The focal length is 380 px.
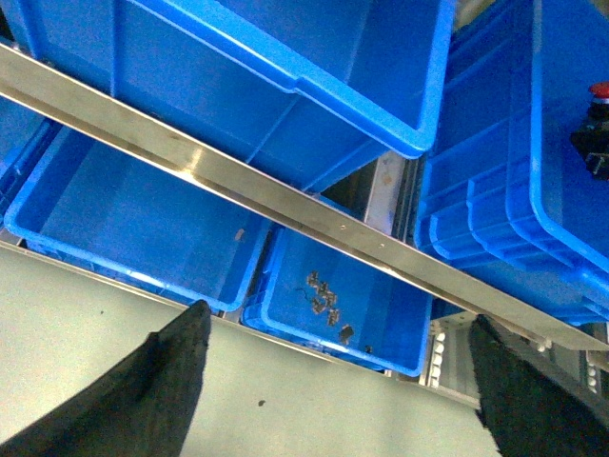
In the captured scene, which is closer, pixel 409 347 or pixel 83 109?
pixel 83 109

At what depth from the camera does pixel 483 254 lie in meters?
0.44

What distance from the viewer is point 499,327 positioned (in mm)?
90

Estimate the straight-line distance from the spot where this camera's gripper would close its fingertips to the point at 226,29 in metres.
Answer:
0.20

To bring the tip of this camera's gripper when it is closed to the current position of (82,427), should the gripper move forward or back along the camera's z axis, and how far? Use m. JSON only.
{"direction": "back", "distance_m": 0.040}

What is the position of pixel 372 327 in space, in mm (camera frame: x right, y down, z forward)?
(187, 257, 1040)

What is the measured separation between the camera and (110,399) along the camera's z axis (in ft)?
0.22

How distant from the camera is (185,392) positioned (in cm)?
8.3

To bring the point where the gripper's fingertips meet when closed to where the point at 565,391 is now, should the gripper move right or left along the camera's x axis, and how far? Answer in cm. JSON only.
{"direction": "right", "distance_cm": 4.0}

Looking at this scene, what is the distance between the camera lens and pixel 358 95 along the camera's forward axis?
0.875 ft

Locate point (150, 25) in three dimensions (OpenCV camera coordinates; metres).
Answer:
(-0.105, -0.143, 0.258)

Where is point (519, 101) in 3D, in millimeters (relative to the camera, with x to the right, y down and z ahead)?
(230, -142, 402)

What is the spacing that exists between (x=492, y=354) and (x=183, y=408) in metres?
0.07

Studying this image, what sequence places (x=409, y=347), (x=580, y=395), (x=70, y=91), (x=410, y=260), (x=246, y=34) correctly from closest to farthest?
1. (x=580, y=395)
2. (x=246, y=34)
3. (x=70, y=91)
4. (x=410, y=260)
5. (x=409, y=347)

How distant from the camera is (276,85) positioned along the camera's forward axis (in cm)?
25.2

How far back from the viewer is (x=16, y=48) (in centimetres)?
31.1

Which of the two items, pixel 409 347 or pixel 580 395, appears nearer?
pixel 580 395

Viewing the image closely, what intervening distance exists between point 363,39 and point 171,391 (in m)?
0.55

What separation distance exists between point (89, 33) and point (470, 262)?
444mm

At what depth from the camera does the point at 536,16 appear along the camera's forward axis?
43.3 cm

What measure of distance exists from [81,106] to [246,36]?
19.6cm

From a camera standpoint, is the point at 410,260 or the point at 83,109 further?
the point at 410,260

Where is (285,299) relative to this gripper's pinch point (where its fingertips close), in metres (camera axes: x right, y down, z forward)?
(-0.055, 0.144, 0.858)

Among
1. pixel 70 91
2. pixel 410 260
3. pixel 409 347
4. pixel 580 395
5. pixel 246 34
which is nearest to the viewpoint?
pixel 580 395

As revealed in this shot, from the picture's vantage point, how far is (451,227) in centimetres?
44.3

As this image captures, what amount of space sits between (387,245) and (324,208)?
0.311ft

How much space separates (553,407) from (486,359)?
21 millimetres
